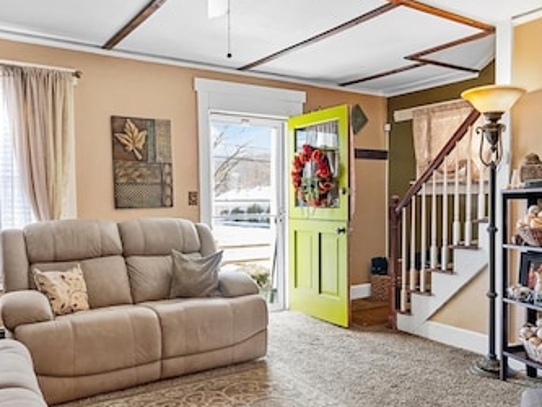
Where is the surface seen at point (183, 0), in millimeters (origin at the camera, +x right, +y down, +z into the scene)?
(-570, -1328, 3230)

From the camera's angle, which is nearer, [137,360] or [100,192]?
[137,360]

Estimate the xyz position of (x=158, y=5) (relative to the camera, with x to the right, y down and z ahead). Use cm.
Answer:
(-74, -131, 328)

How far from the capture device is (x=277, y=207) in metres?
5.46

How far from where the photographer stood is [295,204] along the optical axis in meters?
5.17

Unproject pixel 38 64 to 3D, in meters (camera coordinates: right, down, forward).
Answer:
(-1.89, -1.14, 4.09)

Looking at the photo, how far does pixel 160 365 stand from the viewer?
3281 millimetres

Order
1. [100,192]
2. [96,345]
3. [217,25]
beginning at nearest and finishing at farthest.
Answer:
[96,345] < [217,25] < [100,192]

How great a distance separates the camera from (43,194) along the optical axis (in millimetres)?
4039

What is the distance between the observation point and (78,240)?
3.70 meters

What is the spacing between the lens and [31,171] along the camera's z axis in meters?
4.00

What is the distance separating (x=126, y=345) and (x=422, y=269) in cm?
246

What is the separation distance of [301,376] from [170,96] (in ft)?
9.29

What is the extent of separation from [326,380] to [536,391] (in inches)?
67.9

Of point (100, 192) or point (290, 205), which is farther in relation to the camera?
point (290, 205)

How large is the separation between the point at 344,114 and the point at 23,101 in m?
2.69

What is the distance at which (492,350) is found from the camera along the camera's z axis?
345cm

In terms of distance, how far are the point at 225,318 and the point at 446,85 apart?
3.65 metres

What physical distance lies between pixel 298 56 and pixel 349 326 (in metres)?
2.55

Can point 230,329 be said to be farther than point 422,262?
No

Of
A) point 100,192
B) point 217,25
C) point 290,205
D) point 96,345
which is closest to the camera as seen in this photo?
point 96,345

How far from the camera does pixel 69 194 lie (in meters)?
4.22

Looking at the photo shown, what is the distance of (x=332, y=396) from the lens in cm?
300
